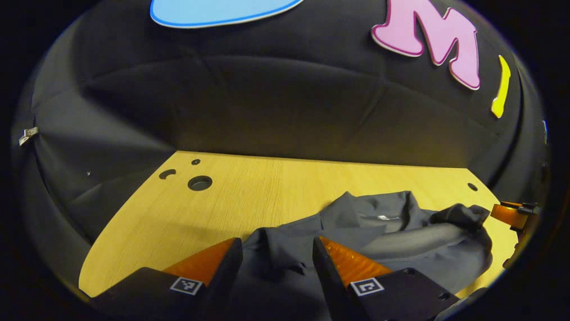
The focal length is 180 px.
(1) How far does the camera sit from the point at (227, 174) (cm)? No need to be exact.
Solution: 38 centimeters
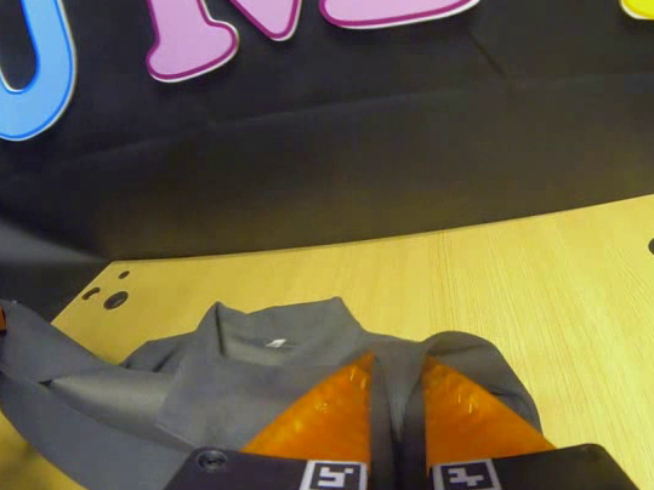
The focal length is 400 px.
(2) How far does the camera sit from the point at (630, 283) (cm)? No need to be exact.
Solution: 33 centimeters
